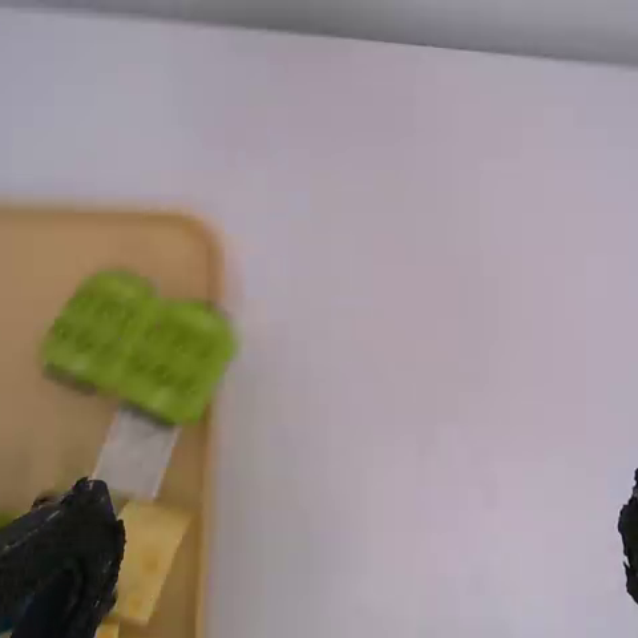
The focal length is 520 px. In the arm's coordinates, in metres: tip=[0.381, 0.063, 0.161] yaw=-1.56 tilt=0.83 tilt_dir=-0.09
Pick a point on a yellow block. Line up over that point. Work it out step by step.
Yellow block: at (148, 560)
Going straight down, the gripper lands at: (328, 519)
Gap right in the picture ≈ -0.083 m
Gap up in the picture ≈ -0.017 m
Picture right, in the arm's axes = (cos(yaw), sin(yaw)) = (cos(-1.56), sin(-1.56)) = (0.011, -1.000)
Picture up, in the arm's axes = (-sin(yaw), cos(yaw)) = (1.000, 0.011)
Move = gap right × picture right + gap up × picture up = -0.083 × (0.011, -1.000) + (-0.017) × (1.000, 0.011) = (-0.018, 0.083) m
Goal = tip + move = (0.381, 0.063) + (-0.018, 0.083) = (0.363, 0.146) m
Length of the move = √((-0.018)² + 0.083²) = 0.085 m
Lined up before moving (within 0.02 m)? 0.085 ≥ 0.02, so no
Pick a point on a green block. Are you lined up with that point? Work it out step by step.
Green block: at (140, 344)
Going straight down, the gripper lands at: (328, 519)
Gap right in the picture ≈ -0.095 m
Gap up in the picture ≈ 0.081 m
Picture right, in the arm's axes = (cos(yaw), sin(yaw)) = (cos(-1.56), sin(-1.56)) = (0.011, -1.000)
Picture up, in the arm's axes = (-sin(yaw), cos(yaw)) = (1.000, 0.011)
Move = gap right × picture right + gap up × picture up = -0.095 × (0.011, -1.000) + 0.081 × (1.000, 0.011) = (0.080, 0.096) m
Goal = tip + move = (0.381, 0.063) + (0.080, 0.096) = (0.461, 0.159) m
Length of the move = √(0.080² + 0.096²) = 0.125 m
Lined up (within 0.02 m)? 0.125 ≥ 0.02, so no
